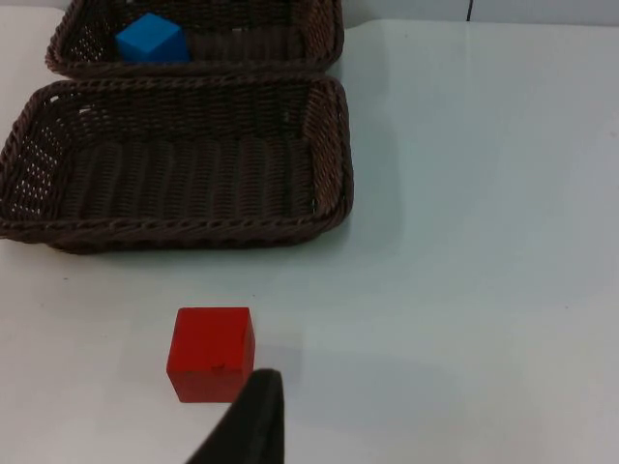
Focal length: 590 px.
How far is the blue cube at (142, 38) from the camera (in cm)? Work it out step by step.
True span ≈ 6.6 cm
Edge pixels: (116, 38), (184, 38)
Span in pixels = 184 - 116 = 68 px
Distance = focal length * true span / span in pixels = 590 * 6.6 / 68 = 57.3 cm
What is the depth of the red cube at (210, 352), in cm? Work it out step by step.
True span ≈ 6.4 cm
Edge pixels: (210, 308), (210, 401)
Span in pixels = 401 - 308 = 93 px
Distance = focal length * true span / span in pixels = 590 * 6.4 / 93 = 40.6 cm
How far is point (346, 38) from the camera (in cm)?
69.8
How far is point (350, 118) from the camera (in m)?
0.603
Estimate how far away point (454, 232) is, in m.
0.499
